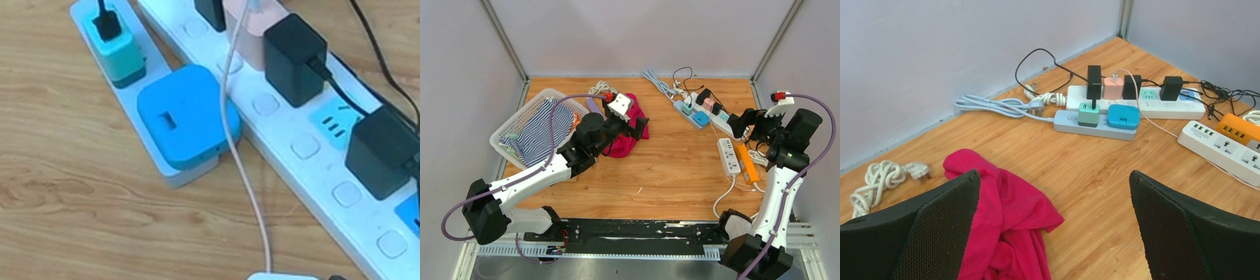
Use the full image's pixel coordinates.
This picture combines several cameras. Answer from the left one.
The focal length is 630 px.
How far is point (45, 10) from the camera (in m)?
0.533
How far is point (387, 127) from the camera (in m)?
0.357
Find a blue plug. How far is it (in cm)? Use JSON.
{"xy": [181, 120], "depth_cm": 42.2}
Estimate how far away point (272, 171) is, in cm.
44.4
